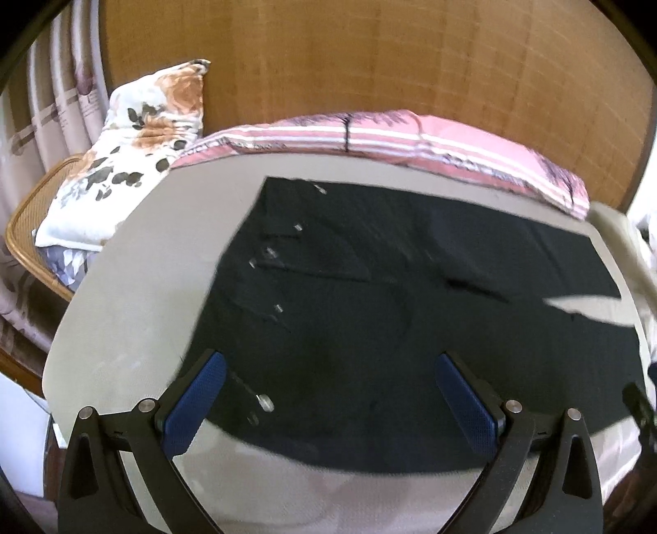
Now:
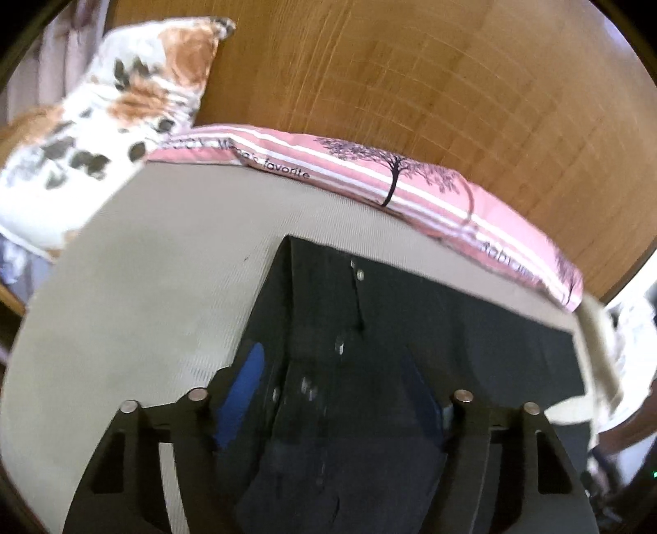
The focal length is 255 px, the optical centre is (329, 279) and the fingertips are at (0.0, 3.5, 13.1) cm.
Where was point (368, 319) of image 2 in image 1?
[333, 219]
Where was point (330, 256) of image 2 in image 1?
[297, 184]
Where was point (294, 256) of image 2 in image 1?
[269, 187]
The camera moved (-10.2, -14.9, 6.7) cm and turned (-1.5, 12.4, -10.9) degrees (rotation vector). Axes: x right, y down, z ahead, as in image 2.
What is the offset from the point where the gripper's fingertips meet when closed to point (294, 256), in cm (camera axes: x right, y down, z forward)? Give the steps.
In image 1: (269, 187)
Lens distortion: too large to triangulate
Depth by eye ≈ 28.0 cm
Right of the camera = (x - centre x) × depth / focal length = (294 - 329) × 28.0 / 255 = -3.8 cm
Down from the camera = (y - centre y) × depth / focal length = (256 - 279) × 28.0 / 255 = -2.5 cm
Offset = (right, down, depth) - fingertips = (-3.8, -2.5, 28.0) - (0.0, 3.5, 13.1) = (-3.8, -6.0, 14.9) cm
Between the fingers? no
